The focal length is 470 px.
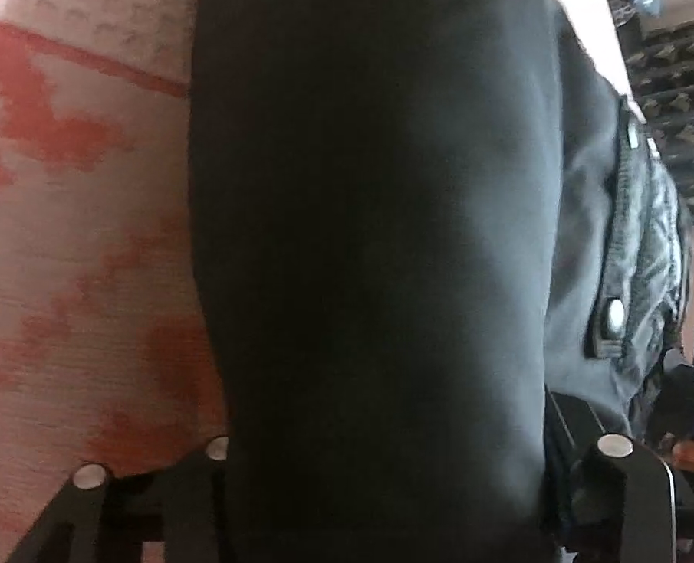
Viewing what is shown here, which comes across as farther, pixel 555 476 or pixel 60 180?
pixel 60 180

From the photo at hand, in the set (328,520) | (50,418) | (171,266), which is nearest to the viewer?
(328,520)

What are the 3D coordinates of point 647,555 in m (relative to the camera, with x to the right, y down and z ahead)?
(0.042, 0.043, 0.051)

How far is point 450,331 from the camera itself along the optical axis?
0.080m

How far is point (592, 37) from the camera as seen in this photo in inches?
24.81

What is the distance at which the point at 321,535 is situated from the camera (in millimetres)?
70

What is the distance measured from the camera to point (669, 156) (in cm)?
199.6

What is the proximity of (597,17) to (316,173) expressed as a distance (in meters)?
0.959

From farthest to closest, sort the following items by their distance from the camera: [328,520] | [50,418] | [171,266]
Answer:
[171,266] > [50,418] > [328,520]

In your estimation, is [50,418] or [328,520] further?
[50,418]

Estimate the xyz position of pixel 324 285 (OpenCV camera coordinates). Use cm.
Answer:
(-0.4, 0.1, 8.2)

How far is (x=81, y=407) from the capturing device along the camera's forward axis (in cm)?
11.6

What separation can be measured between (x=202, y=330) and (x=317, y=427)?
83 mm

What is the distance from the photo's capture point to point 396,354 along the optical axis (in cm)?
7.9

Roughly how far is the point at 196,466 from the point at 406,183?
70 mm

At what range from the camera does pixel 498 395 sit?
0.264 ft

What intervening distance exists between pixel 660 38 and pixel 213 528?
2994mm

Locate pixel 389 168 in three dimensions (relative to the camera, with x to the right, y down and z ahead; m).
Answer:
(0.008, -0.020, 0.083)

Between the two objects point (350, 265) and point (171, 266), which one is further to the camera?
point (171, 266)

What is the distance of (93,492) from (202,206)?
6.5 centimetres

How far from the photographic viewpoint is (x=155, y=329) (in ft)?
0.449

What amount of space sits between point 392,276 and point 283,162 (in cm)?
3.0

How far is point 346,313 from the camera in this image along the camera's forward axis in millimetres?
80
